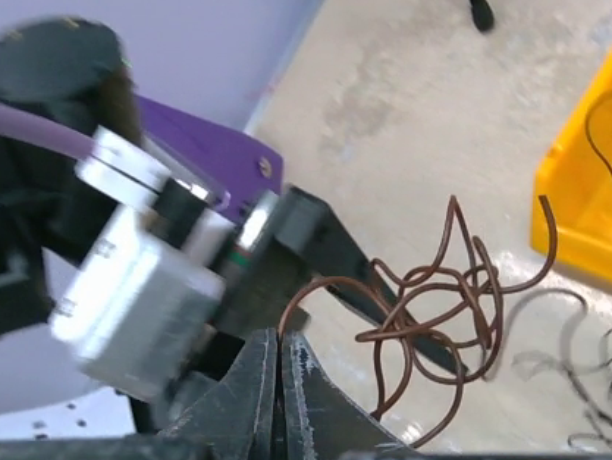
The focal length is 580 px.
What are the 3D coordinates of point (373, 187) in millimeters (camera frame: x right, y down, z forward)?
(66, -41, 574)

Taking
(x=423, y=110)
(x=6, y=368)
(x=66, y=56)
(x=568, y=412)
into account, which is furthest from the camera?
(x=6, y=368)

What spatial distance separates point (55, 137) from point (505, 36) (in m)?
0.486

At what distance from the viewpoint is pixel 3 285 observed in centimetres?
23.8

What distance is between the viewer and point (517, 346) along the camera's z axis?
1.435ft

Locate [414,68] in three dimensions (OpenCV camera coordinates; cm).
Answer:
(10.9, -16.1, 59.7)

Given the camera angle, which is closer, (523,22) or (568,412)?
(568,412)

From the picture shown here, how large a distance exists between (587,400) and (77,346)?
366 millimetres

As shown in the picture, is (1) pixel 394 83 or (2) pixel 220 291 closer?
(2) pixel 220 291

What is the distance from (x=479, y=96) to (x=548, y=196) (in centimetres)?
17.1

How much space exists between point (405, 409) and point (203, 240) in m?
0.359

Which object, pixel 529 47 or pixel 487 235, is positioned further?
pixel 529 47

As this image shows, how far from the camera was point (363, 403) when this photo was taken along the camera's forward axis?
0.496m

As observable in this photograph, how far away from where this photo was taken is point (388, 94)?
0.606 m

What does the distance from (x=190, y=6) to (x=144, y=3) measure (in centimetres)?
5.6

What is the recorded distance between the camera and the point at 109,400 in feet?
1.423

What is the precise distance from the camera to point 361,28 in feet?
2.183

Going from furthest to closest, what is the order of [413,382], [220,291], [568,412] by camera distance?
[413,382], [568,412], [220,291]

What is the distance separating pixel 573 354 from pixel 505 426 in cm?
7.1

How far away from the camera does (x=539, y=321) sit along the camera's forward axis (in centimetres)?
43.4

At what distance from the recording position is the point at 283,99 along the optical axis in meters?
0.705

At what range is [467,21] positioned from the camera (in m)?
0.577

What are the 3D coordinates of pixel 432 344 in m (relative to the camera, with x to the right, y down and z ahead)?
(0.056, 0.051, 0.255)
